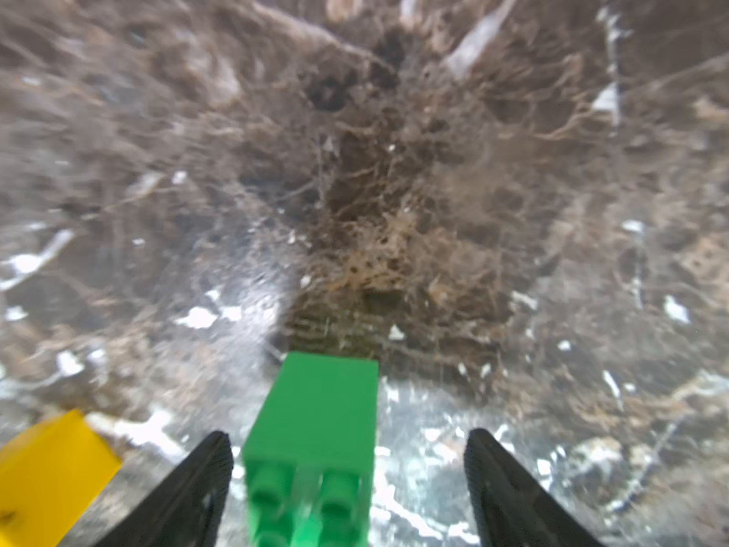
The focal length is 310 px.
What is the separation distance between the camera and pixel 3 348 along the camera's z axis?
114 mm

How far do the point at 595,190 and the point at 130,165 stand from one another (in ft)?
0.427

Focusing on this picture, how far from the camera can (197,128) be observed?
0.083 metres

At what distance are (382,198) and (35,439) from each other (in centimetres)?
15.4

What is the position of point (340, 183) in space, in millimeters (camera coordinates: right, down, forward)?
(-7, -24, 86)

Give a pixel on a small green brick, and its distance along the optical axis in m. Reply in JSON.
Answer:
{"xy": [315, 417], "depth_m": 0.082}

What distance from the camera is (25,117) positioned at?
0.084 metres

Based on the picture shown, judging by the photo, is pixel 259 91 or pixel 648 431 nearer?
pixel 259 91

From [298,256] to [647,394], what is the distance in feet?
0.389

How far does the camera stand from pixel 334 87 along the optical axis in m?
0.078

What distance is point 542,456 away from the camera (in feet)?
0.374

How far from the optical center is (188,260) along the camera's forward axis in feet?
0.317

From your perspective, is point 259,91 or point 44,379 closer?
point 259,91

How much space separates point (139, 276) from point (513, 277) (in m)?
0.120

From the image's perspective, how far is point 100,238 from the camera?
0.096m

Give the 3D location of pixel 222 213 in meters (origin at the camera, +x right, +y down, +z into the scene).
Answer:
(-0.043, -0.017, 0.091)

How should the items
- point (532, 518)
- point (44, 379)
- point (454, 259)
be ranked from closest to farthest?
point (532, 518), point (454, 259), point (44, 379)

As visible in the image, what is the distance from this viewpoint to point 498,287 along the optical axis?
93mm
